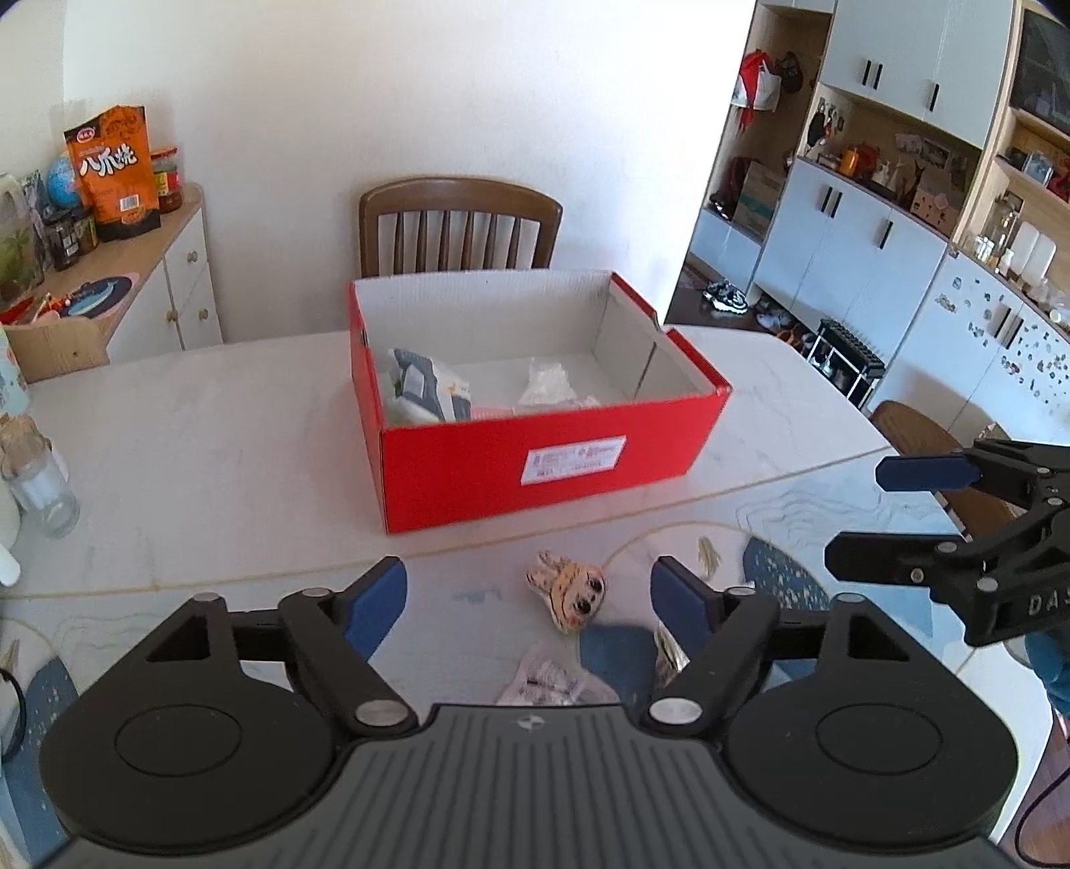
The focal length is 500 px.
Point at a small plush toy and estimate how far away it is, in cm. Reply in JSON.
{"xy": [574, 589], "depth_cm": 32.0}
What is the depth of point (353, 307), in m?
0.390
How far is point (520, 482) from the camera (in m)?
0.363
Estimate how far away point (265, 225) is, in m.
0.927
